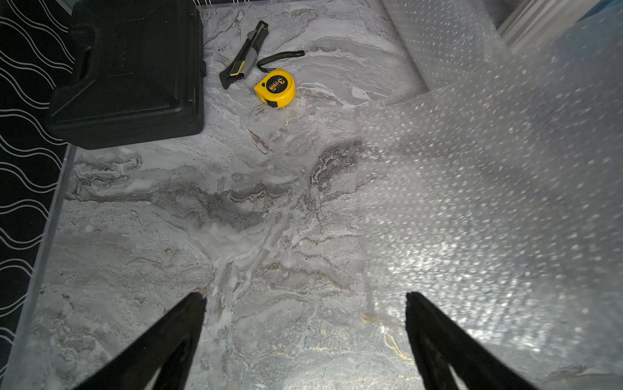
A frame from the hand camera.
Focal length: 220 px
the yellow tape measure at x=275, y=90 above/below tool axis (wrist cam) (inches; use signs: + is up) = 2.3
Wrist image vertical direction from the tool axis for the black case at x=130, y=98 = up
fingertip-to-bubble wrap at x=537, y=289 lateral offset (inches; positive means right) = 11.6
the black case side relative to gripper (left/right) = left
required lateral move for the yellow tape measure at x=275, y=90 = left
